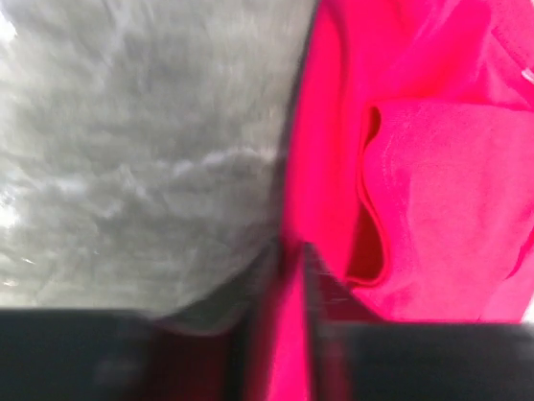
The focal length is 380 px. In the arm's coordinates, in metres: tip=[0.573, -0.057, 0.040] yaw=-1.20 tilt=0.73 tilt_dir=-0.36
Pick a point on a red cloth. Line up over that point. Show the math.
Red cloth: at (442, 175)
Where the gripper would land: (268, 229)
Offset right in the image: about 0.102 m
Offset up in the image: about 0.013 m
Image right, in the arm's axes = (cos(yaw), sin(yaw)) = (cos(-1.20), sin(-1.20)) = (0.362, -0.932)
Image up, in the arm's axes = (-sin(yaw), cos(yaw)) = (0.932, 0.362)
Move = offset right * image right + offset up * image up = 0.102 * (0.362, -0.932) + 0.013 * (0.932, 0.362) = (0.049, -0.090) m
Target = tip + move = (0.573, -0.057) + (0.049, -0.090) = (0.622, -0.147) m
Length of the move = sqrt(0.049^2 + (-0.090)^2) = 0.102 m
Already lined up (within 0.02 m)? 0.102 >= 0.02, so no
